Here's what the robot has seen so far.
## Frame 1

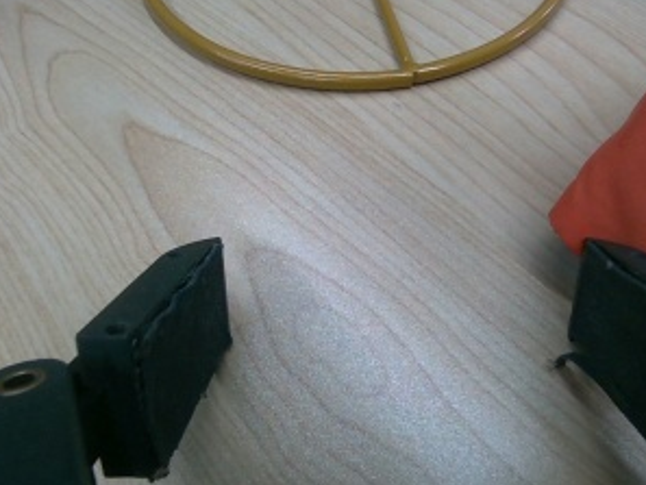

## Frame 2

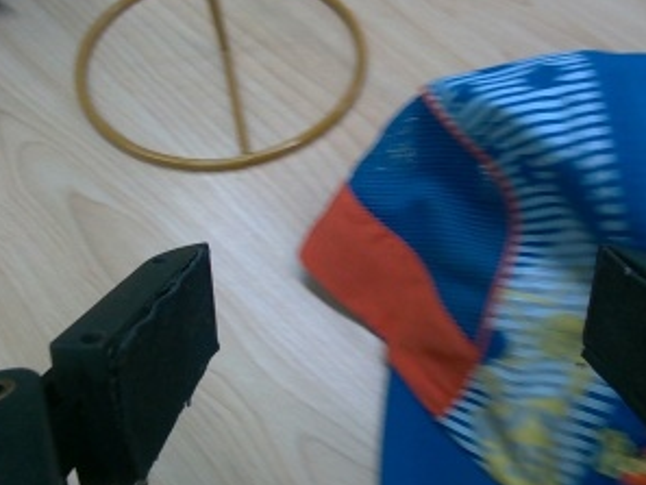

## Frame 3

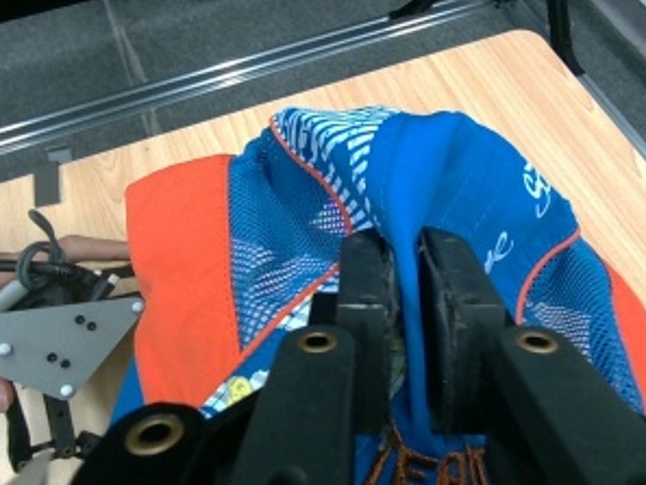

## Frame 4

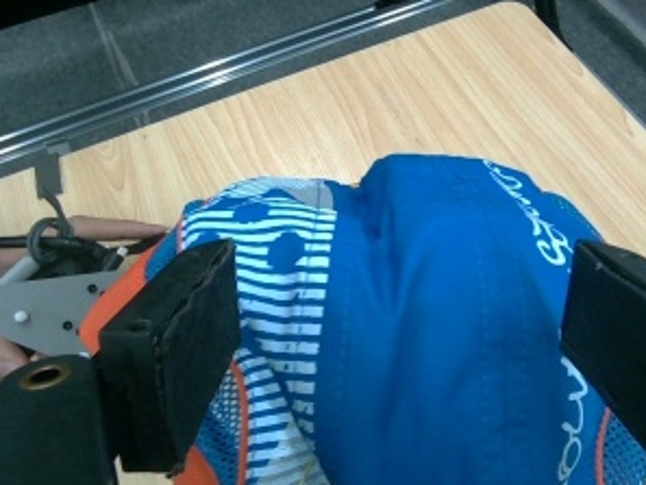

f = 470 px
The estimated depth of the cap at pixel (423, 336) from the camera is 101 millimetres.
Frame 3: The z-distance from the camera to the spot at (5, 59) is 1314 millimetres.
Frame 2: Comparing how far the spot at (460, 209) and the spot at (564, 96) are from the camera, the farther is the spot at (460, 209).
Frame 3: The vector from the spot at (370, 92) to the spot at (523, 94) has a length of 159 millimetres.
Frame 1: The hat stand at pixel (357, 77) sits 136 millimetres from the camera.
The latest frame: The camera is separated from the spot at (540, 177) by 417 millimetres.
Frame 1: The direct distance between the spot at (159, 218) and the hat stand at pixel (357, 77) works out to 68 millimetres.
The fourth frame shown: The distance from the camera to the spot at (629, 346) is 71 millimetres.
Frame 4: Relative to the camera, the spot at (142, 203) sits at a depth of 424 millimetres.
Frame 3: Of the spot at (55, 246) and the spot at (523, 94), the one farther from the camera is the spot at (523, 94).
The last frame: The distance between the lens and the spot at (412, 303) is 103 millimetres.
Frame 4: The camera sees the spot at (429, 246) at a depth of 109 millimetres.
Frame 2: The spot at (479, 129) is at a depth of 140 millimetres.
